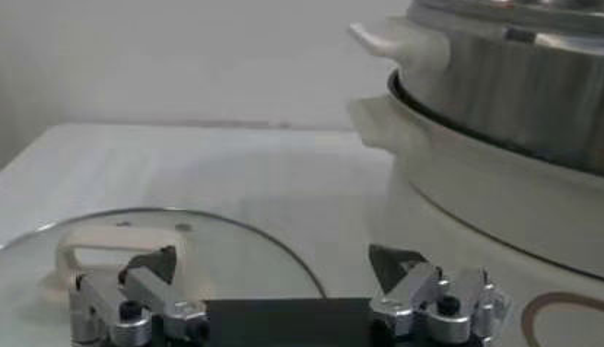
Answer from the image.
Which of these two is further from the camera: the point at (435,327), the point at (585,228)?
The point at (585,228).
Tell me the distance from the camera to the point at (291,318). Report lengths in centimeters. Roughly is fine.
17 cm.
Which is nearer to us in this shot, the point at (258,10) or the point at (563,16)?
The point at (563,16).
